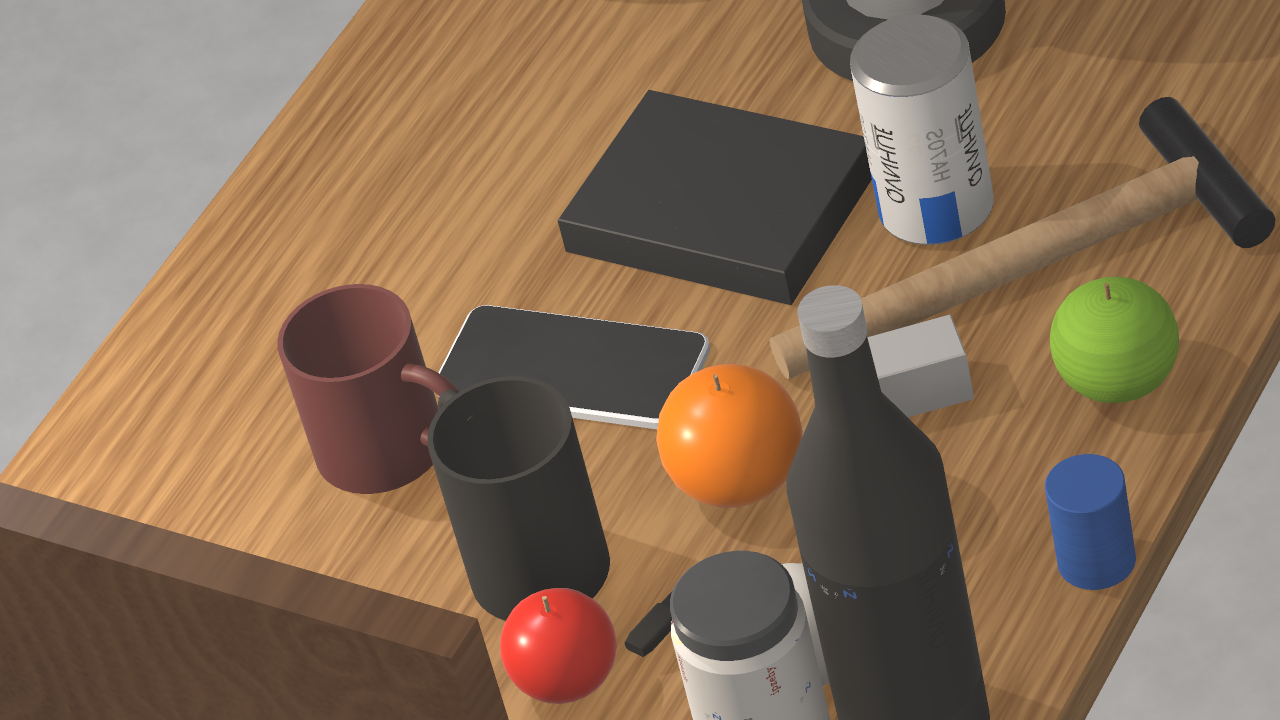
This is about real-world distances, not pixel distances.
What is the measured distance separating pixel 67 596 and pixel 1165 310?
0.817 m

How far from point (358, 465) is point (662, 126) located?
0.294 meters

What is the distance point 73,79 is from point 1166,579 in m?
1.240

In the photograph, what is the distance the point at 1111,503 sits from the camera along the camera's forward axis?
2.189 meters

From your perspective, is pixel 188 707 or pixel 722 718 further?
pixel 722 718

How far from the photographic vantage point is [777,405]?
7.480ft

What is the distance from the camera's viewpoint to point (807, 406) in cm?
236.0

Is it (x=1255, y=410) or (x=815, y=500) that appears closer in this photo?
(x=815, y=500)

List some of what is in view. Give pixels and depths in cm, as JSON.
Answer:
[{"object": "phone", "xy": [578, 360], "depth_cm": 240.5}, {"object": "cylinder", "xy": [1090, 521], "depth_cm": 219.2}]

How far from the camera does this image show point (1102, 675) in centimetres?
221.6

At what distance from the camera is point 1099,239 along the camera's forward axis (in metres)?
2.396

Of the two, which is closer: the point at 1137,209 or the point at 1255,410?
the point at 1137,209

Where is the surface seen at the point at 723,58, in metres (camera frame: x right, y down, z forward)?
(0.050, -0.180, 2.575)

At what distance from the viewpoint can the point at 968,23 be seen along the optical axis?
2.509 m

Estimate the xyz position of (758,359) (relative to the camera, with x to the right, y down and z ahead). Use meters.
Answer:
(0.066, 0.000, 2.392)

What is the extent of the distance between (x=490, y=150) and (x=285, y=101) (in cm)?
144.8

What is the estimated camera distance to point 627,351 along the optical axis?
7.883 ft

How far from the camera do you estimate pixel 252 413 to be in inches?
95.80
